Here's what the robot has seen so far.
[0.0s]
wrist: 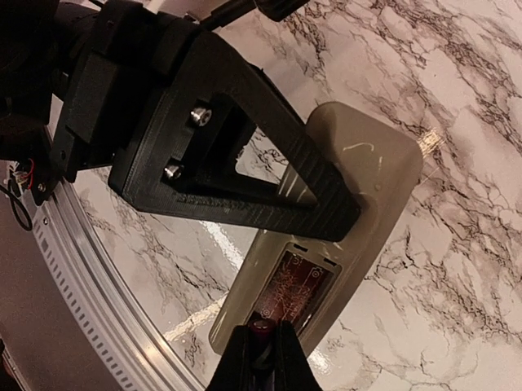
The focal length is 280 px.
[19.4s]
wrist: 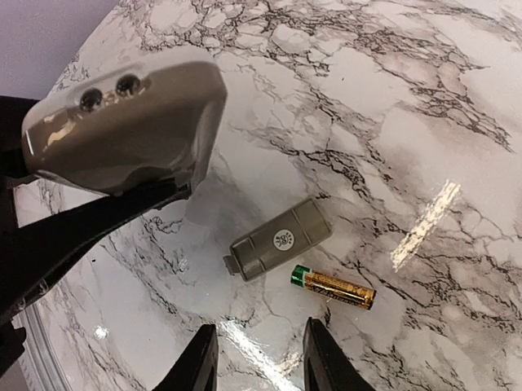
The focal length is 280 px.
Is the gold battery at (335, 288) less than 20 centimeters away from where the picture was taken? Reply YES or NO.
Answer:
YES
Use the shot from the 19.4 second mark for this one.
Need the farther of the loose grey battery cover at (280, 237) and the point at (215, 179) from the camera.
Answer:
The point at (215, 179) sits farther back.
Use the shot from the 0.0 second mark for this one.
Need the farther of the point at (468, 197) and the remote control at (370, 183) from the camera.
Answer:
The point at (468, 197) is further away.
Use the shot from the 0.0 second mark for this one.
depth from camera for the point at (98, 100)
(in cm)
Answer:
Maybe 7.1 centimeters.
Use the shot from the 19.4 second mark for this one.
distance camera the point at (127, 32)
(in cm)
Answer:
Somewhere near 30.4 centimeters.
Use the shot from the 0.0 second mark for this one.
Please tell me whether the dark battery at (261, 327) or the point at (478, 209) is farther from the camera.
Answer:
The more distant is the point at (478, 209).
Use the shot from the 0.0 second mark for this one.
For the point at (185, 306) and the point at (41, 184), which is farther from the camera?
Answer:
the point at (41, 184)
